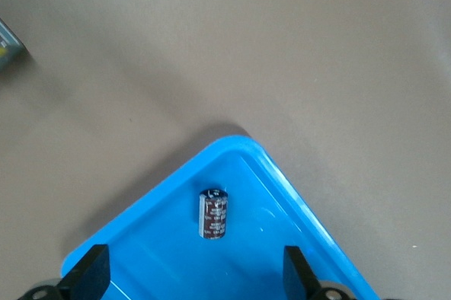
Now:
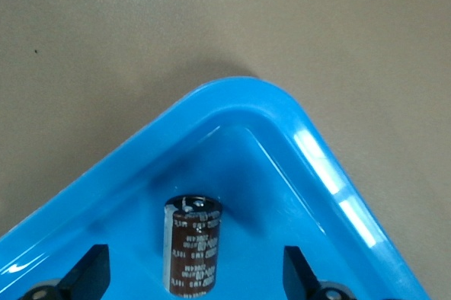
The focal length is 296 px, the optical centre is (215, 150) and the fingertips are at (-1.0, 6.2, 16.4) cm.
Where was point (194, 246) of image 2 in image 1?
[215, 214]
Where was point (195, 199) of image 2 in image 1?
[214, 191]
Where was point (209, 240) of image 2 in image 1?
[222, 211]
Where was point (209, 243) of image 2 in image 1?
[222, 212]
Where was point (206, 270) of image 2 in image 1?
[221, 225]
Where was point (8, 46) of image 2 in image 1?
[116, 117]
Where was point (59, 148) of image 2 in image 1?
[144, 168]
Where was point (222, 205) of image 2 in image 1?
[227, 193]
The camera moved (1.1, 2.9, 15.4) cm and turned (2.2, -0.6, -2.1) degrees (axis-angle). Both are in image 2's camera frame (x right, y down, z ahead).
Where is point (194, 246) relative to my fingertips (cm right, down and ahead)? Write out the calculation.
Same point in image 1: (215, 214)
Lens distortion: small
With the camera's turn undone = (215, 214) rotated by (-2.2, 0.6, 2.1) degrees = (216, 226)
Disparity in x = 216 - 194 = 22 px
Pixels from centre = 216 - 215 = 1 px
Depth = (focal length * move right - pixels from centre * move ahead) / disparity = (296 * 1.1 - 1 * 15.4) / 22 = (325.6 - 15.4) / 22 = 310.2 / 22 = 14.1 cm
Right of the camera = (x - centre x) * depth / focal length = (194 - 215) * 14.1 / 296 = -1.0 cm
Down from the camera = (y - centre y) * depth / focal length = (246 - 150) * 14.1 / 296 = 4.6 cm
Offset = (right, down, depth) - fingertips = (-1.0, 4.6, 14.1) - (-1.0, 6.2, 16.4) = (0.0, -1.6, -2.3) cm
Between the fingers? maybe
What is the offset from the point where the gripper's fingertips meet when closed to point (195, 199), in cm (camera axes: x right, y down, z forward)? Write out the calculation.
Same point in image 1: (214, 191)
Lens distortion: small
With the camera's turn undone = (214, 191) rotated by (-2.2, 0.6, 2.1) degrees = (215, 203)
Disparity in x = 215 - 195 = 20 px
Pixels from centre = 215 - 215 = 0 px
Depth = (focal length * move right - pixels from centre * move ahead) / disparity = (296 * 1.1 - 0 * 15.4) / 20 = (325.6 - 0) / 20 = 325.6 / 20 = 16.3 cm
Right of the camera = (x - centre x) * depth / focal length = (195 - 215) * 16.3 / 296 = -1.1 cm
Down from the camera = (y - centre y) * depth / focal length = (199 - 150) * 16.3 / 296 = 2.7 cm
Offset = (right, down, depth) - fingertips = (-1.1, 2.7, 16.3) - (-1.0, 6.2, 16.4) = (-0.1, -3.5, -0.1) cm
Between the fingers? no
